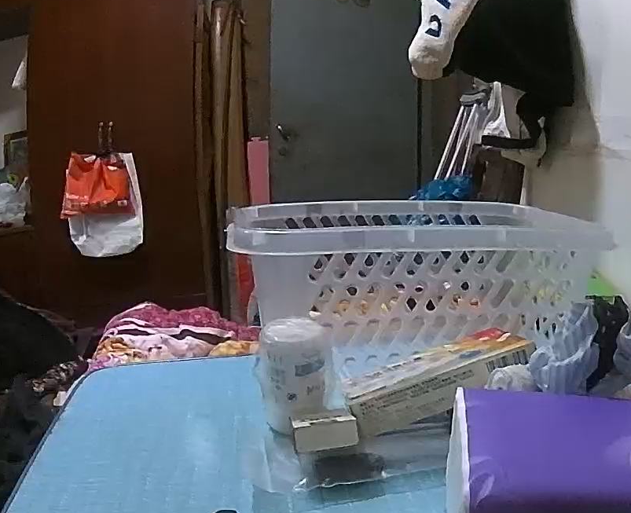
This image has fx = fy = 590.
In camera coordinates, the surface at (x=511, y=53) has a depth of 1.40 m.
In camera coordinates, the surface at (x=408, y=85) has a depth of 2.88 m.
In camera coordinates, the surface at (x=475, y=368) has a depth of 0.34 m.
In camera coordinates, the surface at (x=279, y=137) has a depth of 2.80 m.
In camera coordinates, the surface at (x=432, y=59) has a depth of 1.38 m.
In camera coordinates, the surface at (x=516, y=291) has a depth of 0.41 m.
